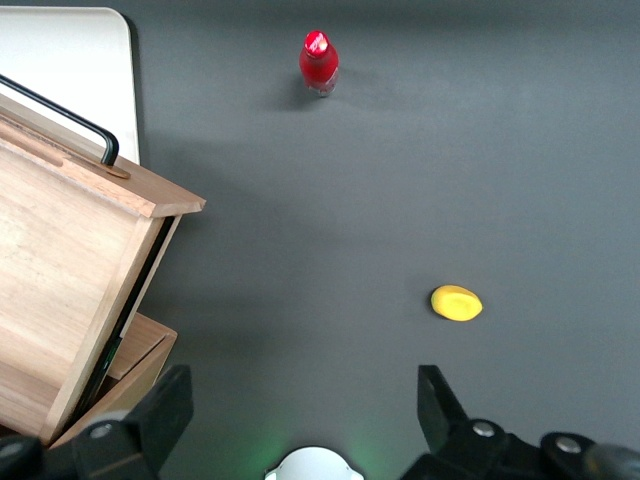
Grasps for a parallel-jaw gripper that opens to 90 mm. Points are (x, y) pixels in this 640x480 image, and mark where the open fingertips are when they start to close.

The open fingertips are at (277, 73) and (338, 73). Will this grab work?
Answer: No

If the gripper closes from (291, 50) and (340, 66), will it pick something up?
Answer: Yes

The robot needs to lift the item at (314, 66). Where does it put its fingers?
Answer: [[287, 56], [349, 57]]

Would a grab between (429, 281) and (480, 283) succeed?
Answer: No

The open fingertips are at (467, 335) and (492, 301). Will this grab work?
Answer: No

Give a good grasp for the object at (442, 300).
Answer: [[440, 316], [466, 283]]

